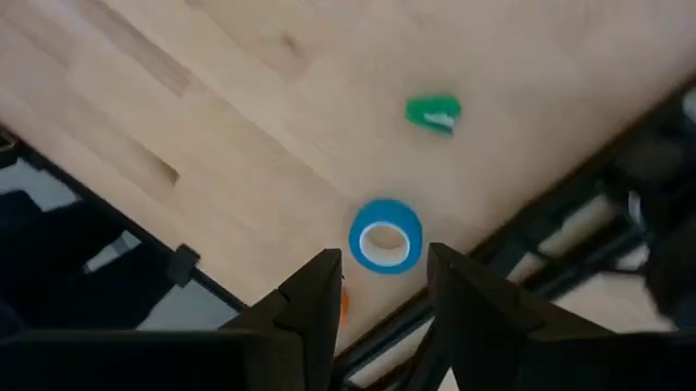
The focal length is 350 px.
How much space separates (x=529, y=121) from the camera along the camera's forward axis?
0.25 metres

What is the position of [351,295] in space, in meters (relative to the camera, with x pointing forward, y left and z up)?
(0.357, -0.003, -0.097)

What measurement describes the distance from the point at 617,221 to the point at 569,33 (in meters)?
0.14

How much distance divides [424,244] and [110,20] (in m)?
0.33

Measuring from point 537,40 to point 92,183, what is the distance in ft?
1.44

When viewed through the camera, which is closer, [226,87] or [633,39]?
[633,39]

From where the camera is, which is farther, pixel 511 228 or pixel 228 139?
pixel 228 139

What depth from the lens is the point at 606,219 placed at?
25.9cm

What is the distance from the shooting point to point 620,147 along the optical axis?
0.760ft

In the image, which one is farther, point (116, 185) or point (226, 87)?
point (116, 185)

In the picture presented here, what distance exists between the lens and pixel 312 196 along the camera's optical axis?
322 millimetres

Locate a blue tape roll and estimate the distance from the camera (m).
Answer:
(385,236), 0.319 m

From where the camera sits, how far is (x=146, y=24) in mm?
292

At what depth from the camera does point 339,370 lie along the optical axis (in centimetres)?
38.6

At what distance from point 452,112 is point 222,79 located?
19.1 centimetres

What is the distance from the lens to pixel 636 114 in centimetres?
23.5

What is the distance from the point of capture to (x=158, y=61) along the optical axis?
303 millimetres

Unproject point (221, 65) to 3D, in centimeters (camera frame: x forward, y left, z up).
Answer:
(29.1, 10.6, 11.1)
